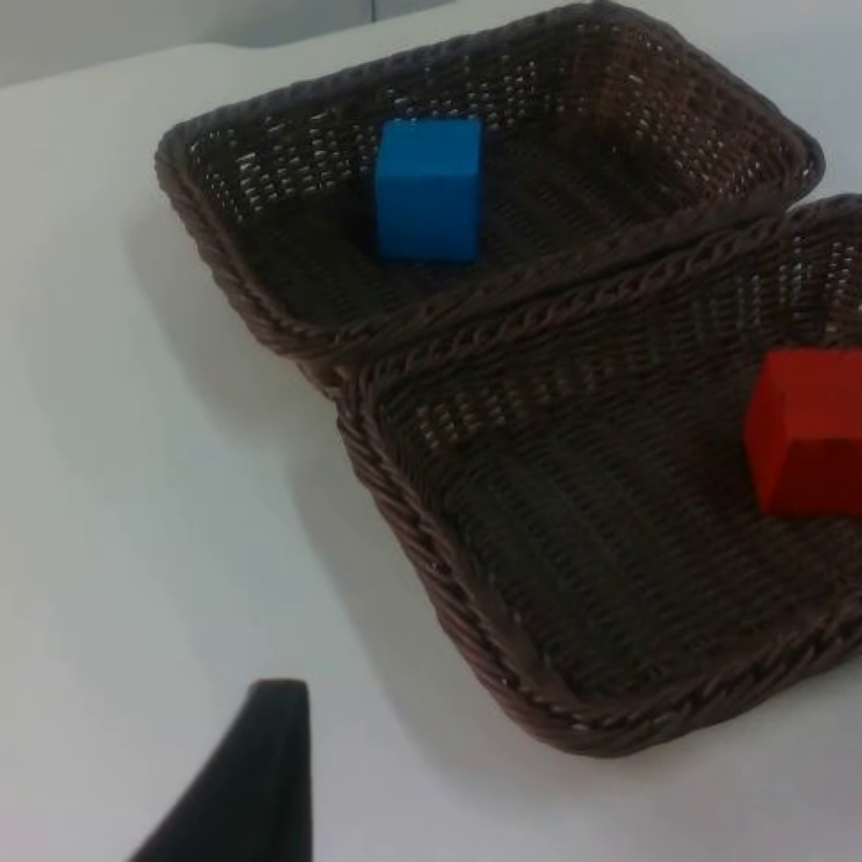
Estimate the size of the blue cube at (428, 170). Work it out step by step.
True size ≈ 7.0 cm
Edges: (428, 119), (428, 261)
Size in pixels = 261 − 119 = 142 px
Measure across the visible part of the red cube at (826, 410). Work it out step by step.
True size ≈ 6.9 cm
Edges: (826, 349), (826, 516)
Size in pixels = 516 − 349 = 167 px
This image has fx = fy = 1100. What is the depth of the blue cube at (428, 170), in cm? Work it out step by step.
Distance = focal length × true size / size in pixels = 1100 × 7.0 / 142 = 54.2 cm
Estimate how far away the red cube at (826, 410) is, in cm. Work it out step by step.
Distance = focal length × true size / size in pixels = 1100 × 6.9 / 167 = 45.4 cm
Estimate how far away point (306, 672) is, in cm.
43.9
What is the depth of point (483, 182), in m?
0.611
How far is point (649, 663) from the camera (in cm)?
42.3
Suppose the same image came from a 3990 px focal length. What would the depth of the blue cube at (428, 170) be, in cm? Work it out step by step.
Distance = focal length × true size / size in pixels = 3990 × 7.0 / 142 = 196.7 cm
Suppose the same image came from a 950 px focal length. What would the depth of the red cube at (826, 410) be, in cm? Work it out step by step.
Distance = focal length × true size / size in pixels = 950 × 6.9 / 167 = 39.3 cm
